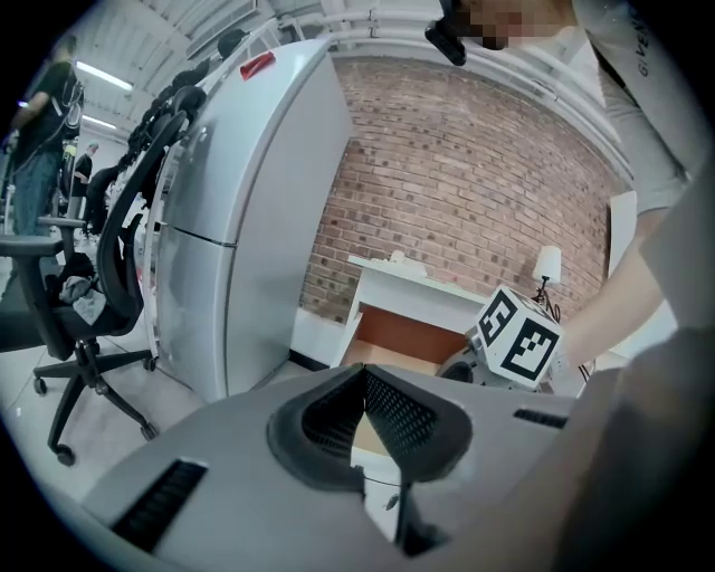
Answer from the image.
Q1. Can you see the open drawer? Return a boolean.
A1. true

Q2. From where this photo was taken, how far away is the brick wall located at 482,179? A rough figure will do. If something is missing from the image, reply "N/A".
A2. 74 centimeters

Q3. Guess how far pixel 485,145 is from the lens. A rough figure will do.
A3. 71 centimeters

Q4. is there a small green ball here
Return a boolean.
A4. false

Q5. How far off is pixel 299,235 from whoever took this picture? A rough figure will do.
A5. 71 centimeters

